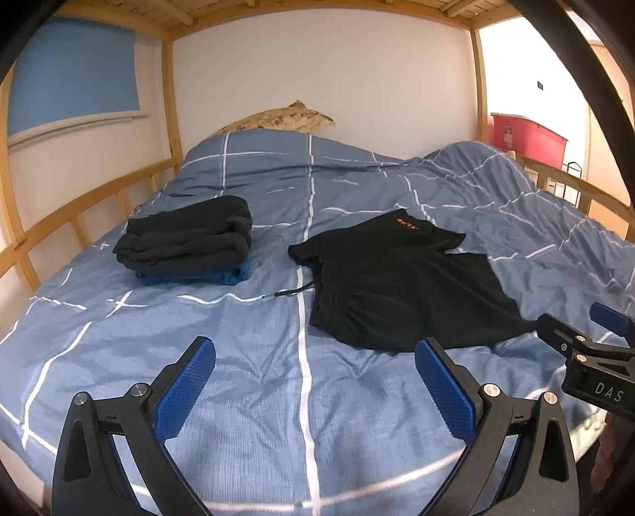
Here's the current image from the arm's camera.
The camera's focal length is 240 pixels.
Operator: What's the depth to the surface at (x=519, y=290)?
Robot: The camera is 11.7 in from the surface at (x=519, y=290).
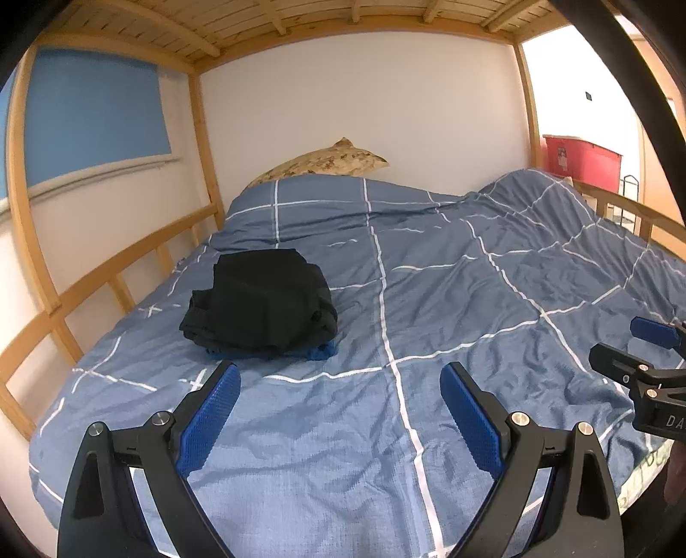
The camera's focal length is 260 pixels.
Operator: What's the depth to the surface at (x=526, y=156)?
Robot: The camera is 43.6 in from the surface at (x=526, y=156).
